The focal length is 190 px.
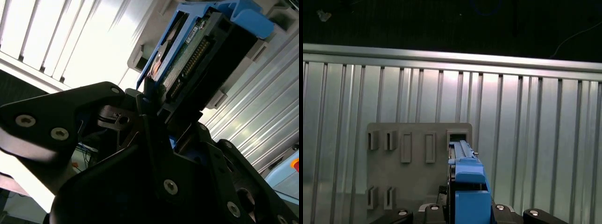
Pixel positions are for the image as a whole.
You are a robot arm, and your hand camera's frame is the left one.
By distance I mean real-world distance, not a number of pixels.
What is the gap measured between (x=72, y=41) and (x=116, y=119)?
11.08 inches

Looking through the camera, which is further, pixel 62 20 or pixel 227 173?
pixel 62 20

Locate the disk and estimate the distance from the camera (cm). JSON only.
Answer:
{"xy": [202, 51], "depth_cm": 10.2}

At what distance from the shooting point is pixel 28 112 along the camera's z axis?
7.2cm

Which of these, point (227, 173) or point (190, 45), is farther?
point (190, 45)

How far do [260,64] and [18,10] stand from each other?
1.446 ft

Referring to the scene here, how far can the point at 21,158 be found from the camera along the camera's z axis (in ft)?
0.218

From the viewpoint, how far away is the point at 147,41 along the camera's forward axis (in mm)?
325

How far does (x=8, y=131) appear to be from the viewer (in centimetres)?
6.2

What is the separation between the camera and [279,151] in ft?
1.563

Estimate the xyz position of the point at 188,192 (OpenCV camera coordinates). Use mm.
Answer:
(15, 31, 72)

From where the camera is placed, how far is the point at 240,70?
358mm

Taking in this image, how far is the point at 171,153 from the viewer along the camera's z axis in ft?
0.277

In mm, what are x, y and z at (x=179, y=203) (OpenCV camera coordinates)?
(10, 32, 64)

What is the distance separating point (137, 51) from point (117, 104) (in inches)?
9.71

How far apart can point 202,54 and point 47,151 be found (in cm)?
8.8

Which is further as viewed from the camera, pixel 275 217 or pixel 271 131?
pixel 271 131

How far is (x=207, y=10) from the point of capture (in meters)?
0.110
